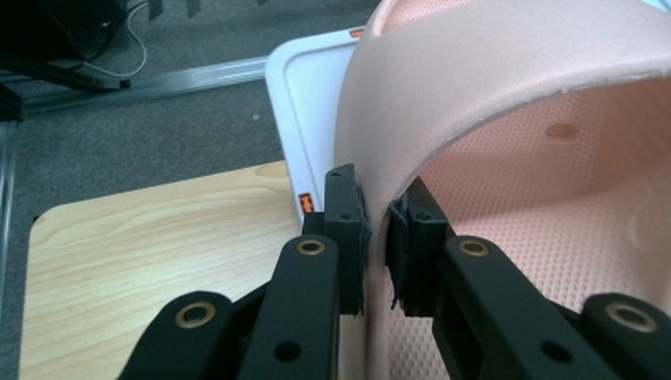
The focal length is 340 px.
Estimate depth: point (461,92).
0.077 m
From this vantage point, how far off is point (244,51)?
1.204 m
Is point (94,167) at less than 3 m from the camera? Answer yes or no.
Yes
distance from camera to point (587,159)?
0.171 m
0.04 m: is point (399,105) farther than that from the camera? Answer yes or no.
Yes
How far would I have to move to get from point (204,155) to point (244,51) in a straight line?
0.415 m
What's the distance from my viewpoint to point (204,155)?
1.064 m
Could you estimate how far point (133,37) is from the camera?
1.213 m
